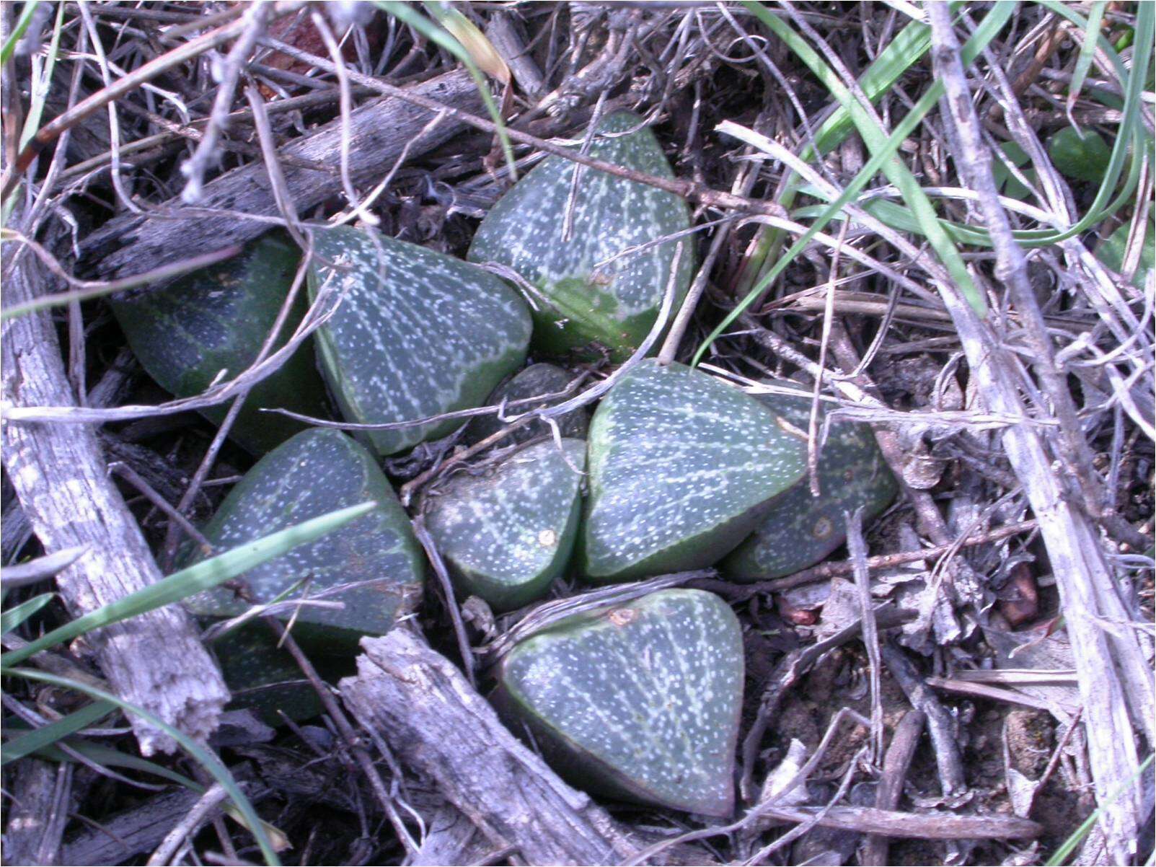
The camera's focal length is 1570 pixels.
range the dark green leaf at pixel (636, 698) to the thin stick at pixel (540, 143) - 5.1 cm
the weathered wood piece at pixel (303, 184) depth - 15.0 cm
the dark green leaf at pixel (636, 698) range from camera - 13.1 cm
